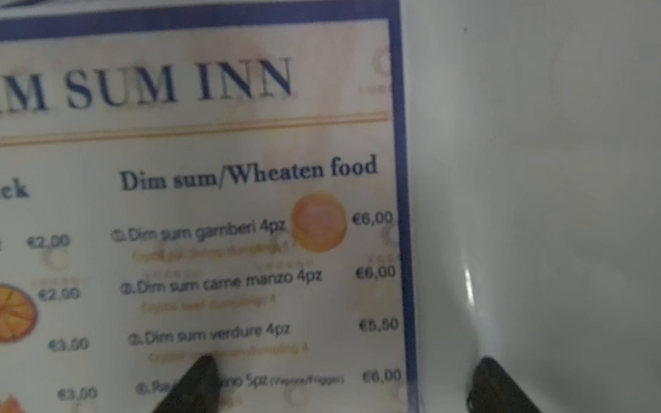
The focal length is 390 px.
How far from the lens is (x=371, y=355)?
3.87 inches

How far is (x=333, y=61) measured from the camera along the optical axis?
0.08 metres

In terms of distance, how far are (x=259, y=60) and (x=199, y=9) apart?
1.6 centimetres

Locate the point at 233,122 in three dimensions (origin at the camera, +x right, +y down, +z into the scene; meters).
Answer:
(-0.021, -0.018, 0.087)

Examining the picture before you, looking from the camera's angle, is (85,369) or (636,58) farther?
(85,369)

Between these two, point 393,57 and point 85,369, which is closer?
point 393,57

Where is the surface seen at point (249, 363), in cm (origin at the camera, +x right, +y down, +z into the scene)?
(-1.9, 3.4, 10.1)

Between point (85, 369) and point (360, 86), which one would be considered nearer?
point (360, 86)

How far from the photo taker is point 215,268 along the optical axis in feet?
0.31

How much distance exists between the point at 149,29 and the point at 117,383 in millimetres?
79

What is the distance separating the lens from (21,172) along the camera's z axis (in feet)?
0.30

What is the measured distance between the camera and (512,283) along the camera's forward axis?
0.304 ft

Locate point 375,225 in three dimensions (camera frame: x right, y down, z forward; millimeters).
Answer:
(11, 4, 90)

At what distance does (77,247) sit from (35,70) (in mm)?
38

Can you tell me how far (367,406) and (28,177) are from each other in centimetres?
9.3

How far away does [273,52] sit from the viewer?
3.25 inches

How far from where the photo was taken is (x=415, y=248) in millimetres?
92

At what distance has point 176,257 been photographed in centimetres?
9.6

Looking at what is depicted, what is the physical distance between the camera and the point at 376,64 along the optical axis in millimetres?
82

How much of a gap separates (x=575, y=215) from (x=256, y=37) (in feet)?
0.27

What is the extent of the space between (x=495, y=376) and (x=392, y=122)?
5.5cm
